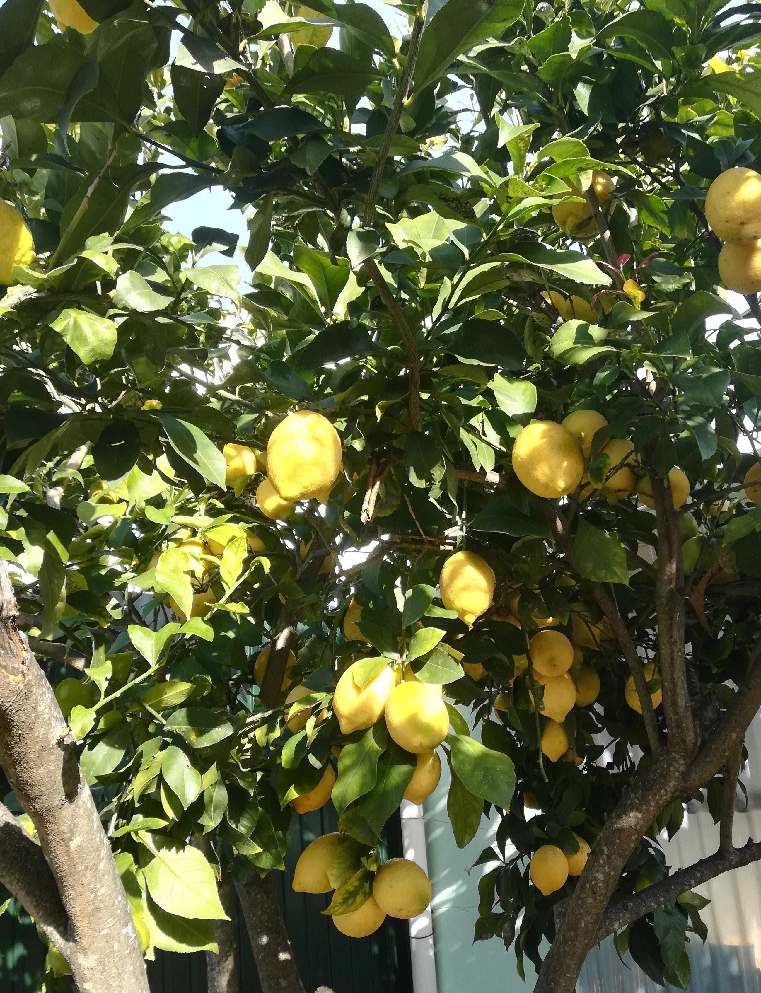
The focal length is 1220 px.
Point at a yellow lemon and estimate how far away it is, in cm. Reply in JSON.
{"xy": [303, 456], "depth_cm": 109.5}
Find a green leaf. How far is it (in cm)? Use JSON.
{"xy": [196, 450], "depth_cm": 109.6}
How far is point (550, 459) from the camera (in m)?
1.179
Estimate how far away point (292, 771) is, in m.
1.299
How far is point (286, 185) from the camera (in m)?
1.014
